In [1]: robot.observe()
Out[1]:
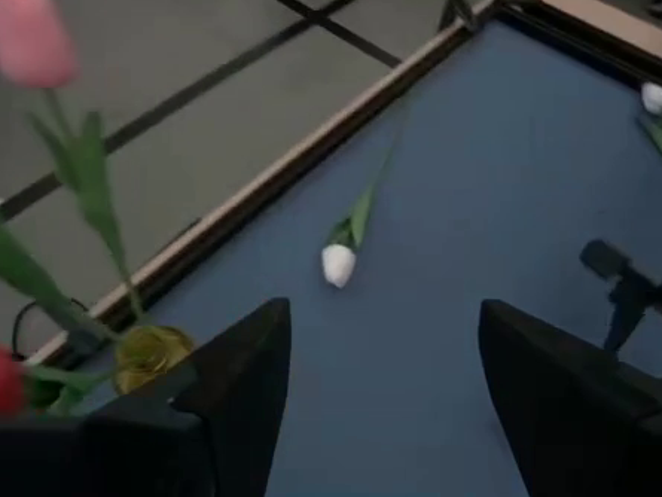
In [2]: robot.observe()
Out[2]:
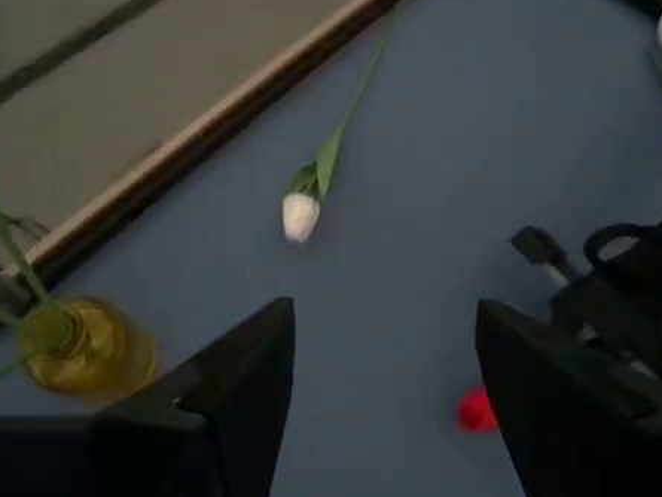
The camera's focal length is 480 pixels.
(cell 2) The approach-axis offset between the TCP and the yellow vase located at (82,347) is 0.155 meters.
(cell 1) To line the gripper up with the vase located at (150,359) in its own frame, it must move 0.133 meters down.
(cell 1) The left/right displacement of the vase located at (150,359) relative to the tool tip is 0.146 meters to the left.
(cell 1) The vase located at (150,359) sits 0.328 meters from the camera.
